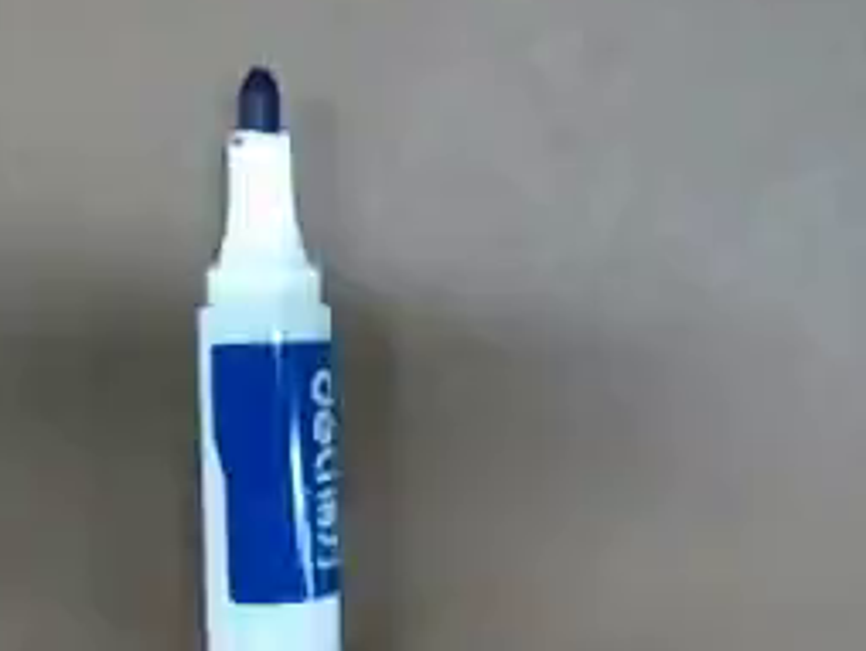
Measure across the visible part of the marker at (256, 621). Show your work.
Actual size ≈ 1.4 cm
Endpoints: (207, 622), (339, 620)
Size in the image = √((339 - 207)² + (622 - 620)²) = 132 px
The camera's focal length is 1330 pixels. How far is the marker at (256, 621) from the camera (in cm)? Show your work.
Depth = focal length · actual size / size in the image = 1330 · 1.4 / 132 = 14.1 cm
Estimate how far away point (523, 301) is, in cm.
15.2
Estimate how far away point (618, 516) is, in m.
0.153
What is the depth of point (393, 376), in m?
0.153
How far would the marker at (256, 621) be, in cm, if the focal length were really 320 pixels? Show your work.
Depth = focal length · actual size / size in the image = 320 · 1.4 / 132 = 3.4 cm
